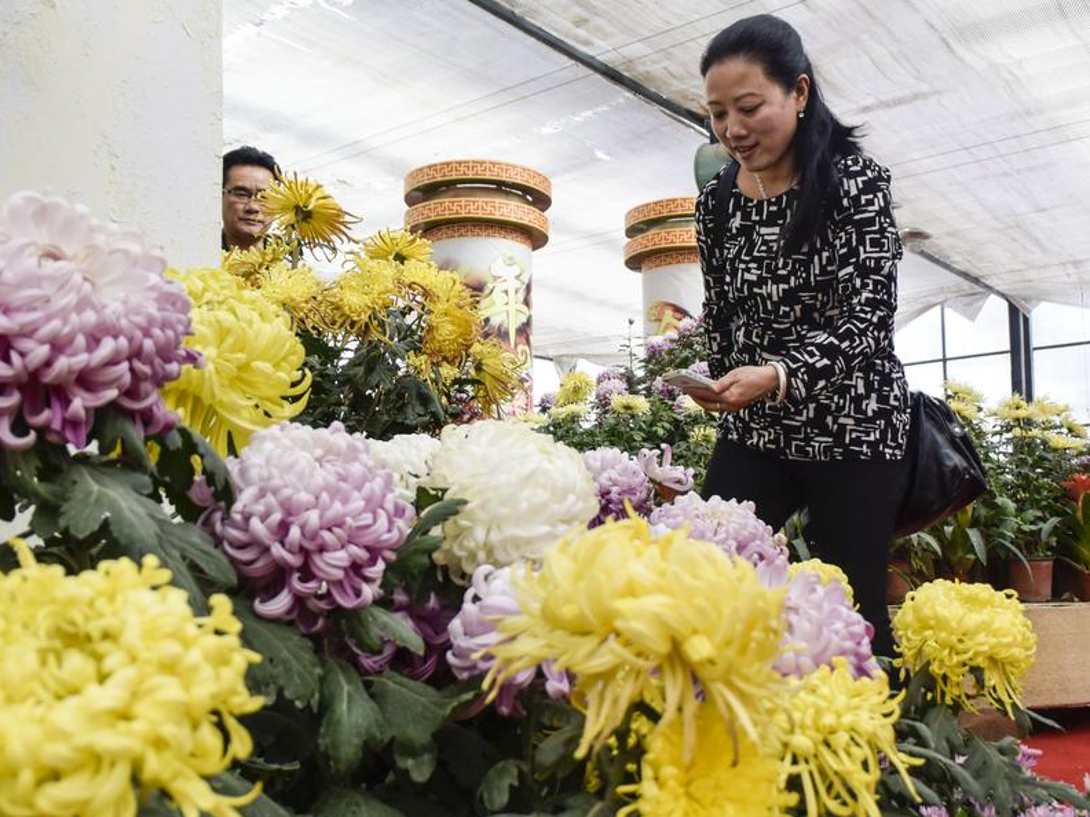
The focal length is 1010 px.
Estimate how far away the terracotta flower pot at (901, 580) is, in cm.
348.4
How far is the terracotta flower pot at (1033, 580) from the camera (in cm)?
362.3
